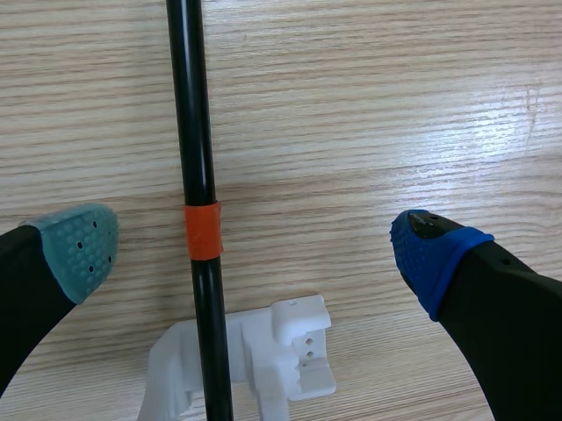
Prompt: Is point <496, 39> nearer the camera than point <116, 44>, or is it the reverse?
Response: Point <116, 44>

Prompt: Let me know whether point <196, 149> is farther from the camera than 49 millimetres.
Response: Yes

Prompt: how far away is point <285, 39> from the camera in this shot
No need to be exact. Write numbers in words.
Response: One hundred forty-five millimetres

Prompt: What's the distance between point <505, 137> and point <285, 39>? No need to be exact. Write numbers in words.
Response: One hundred twenty-four millimetres

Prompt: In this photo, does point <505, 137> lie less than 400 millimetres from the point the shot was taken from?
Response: Yes

